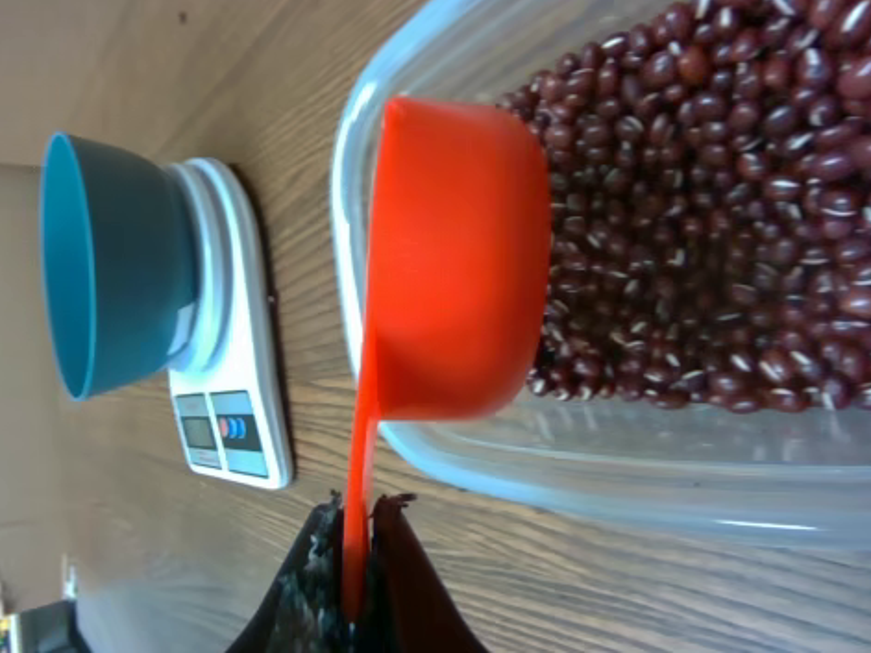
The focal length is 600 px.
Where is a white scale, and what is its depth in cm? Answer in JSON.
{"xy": [222, 374], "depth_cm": 38.6}
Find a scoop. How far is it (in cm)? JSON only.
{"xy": [461, 182], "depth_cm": 9.4}
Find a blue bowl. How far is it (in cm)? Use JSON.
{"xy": [115, 226], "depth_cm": 31.8}
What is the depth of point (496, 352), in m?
0.095
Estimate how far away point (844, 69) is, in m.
0.109
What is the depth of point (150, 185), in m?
0.347
